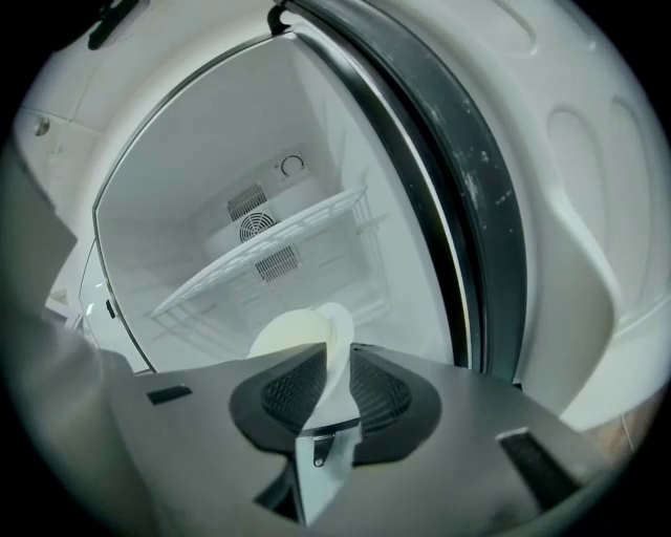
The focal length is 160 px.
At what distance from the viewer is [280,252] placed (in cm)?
31.3

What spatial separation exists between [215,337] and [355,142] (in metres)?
0.395

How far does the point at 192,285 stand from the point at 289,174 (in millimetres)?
258

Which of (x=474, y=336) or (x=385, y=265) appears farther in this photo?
(x=385, y=265)

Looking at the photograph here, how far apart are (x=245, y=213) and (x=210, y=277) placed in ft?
0.590

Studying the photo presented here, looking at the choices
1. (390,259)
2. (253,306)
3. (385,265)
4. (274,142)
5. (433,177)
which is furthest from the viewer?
(253,306)

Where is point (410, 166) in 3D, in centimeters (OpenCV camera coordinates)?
(4.8, -6.5, 8.8)

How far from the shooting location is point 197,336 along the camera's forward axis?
226 mm

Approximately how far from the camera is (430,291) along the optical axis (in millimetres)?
117

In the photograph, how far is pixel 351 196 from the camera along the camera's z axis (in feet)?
0.467

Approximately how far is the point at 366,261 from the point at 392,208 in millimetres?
202

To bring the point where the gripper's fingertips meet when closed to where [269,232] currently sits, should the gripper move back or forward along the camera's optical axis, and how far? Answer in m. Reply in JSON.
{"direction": "forward", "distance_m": 0.031}

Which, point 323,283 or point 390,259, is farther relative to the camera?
point 323,283

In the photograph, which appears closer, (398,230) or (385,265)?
(398,230)

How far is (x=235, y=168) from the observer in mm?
248

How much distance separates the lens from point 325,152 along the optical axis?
194 millimetres

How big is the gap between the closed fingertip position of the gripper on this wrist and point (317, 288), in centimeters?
22.4

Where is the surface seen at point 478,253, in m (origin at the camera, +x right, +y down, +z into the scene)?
(0.071, -0.006, 0.063)

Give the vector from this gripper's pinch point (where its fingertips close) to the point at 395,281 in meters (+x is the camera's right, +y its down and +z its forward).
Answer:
(0.080, -0.033, 0.081)

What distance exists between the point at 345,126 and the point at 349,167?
0.044 meters

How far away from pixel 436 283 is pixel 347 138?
0.143 m

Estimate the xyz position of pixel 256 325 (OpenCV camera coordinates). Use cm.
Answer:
(-18.9, 14.2, 33.8)

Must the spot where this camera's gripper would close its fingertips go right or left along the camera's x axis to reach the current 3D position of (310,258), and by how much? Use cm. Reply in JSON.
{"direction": "left", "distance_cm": 4.5}

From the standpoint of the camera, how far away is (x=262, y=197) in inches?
11.42

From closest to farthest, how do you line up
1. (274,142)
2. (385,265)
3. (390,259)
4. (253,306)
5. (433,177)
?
(433,177)
(390,259)
(385,265)
(274,142)
(253,306)

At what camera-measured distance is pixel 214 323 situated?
278 mm

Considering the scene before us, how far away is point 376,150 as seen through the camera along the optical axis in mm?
95
